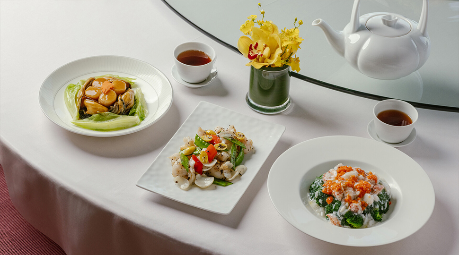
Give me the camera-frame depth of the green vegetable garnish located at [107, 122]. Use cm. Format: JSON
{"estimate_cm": 101.7}
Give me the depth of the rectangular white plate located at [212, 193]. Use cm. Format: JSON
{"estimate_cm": 91.4}
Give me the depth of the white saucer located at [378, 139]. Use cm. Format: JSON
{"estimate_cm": 102.5}
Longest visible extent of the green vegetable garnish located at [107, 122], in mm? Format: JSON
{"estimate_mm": 126}
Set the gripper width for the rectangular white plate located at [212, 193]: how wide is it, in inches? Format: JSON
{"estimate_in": 6.8}
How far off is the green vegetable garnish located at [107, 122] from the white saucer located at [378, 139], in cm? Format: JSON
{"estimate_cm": 49.8}
